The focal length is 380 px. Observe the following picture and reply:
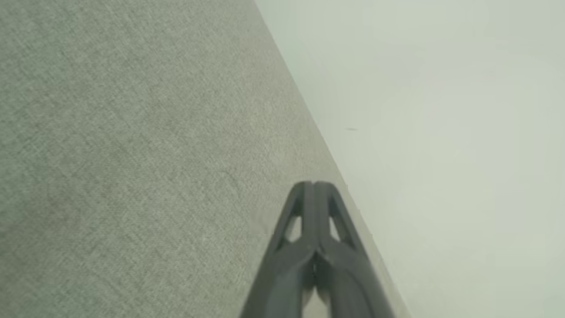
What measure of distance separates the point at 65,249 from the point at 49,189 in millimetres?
24

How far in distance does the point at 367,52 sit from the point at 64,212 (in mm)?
536

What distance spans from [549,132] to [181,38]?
63.6 centimetres

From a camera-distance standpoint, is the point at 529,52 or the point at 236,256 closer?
the point at 236,256

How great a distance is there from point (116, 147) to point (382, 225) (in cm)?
67.5

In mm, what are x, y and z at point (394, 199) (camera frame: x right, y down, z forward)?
(225, 80, 731)

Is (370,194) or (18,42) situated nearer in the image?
(18,42)

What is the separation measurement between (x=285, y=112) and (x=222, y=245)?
7.60 inches

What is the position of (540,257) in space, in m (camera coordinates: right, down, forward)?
(0.550, 0.209, 0.744)

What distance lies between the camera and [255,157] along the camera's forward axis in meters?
0.283

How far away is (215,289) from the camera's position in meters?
0.203

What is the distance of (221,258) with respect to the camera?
0.705ft

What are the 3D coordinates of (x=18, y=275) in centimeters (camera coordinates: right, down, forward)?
(-9.1, 4.0, 12.7)

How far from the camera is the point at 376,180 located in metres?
0.715

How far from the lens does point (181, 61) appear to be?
0.238 m

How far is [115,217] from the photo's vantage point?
0.539 feet

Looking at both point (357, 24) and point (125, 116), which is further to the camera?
point (357, 24)

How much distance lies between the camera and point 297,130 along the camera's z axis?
0.400 meters

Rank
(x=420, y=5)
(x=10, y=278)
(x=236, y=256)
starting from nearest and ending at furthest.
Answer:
(x=10, y=278)
(x=236, y=256)
(x=420, y=5)

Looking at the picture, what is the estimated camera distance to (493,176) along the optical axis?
2.199 ft

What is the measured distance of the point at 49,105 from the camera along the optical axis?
0.153 meters

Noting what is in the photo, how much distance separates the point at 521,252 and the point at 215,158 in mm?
773

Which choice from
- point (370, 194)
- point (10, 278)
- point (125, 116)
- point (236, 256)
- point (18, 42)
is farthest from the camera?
point (370, 194)
